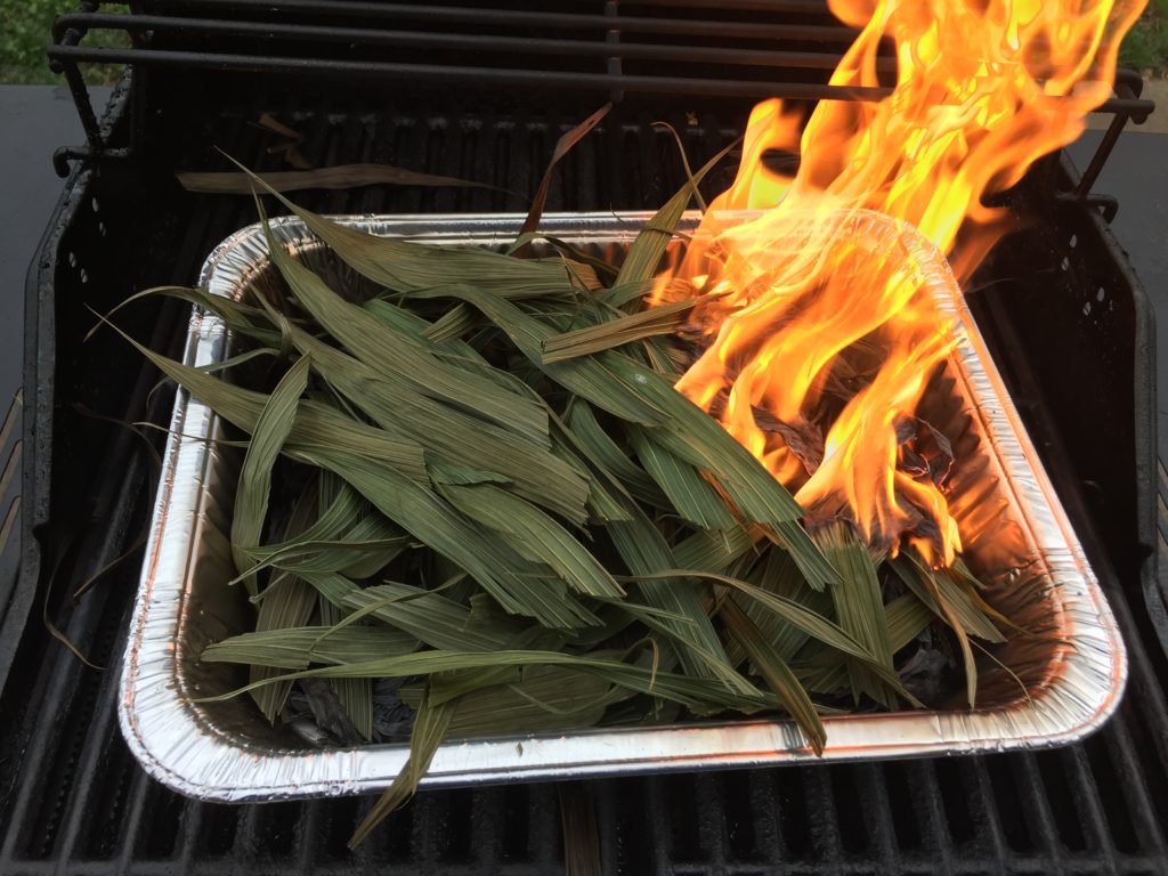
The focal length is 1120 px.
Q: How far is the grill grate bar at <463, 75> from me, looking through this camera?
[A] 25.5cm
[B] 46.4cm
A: [B] 46.4cm
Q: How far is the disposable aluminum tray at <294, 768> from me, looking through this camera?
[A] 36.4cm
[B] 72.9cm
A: [A] 36.4cm
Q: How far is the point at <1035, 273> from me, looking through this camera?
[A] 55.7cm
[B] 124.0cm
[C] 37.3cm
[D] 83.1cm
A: [A] 55.7cm
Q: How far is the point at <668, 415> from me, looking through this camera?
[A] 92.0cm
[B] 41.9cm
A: [B] 41.9cm
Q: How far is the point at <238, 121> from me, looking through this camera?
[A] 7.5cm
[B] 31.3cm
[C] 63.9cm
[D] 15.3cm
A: [C] 63.9cm
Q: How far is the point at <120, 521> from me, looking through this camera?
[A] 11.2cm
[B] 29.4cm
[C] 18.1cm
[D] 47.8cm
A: [D] 47.8cm
